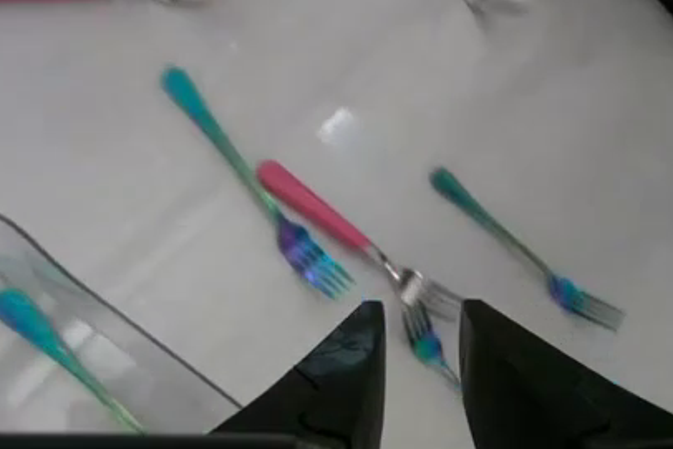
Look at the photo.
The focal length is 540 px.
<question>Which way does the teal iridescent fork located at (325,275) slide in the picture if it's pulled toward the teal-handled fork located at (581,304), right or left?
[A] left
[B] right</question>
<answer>B</answer>
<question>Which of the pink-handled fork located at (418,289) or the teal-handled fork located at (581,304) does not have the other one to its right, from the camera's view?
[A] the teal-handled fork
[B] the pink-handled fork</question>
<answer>A</answer>
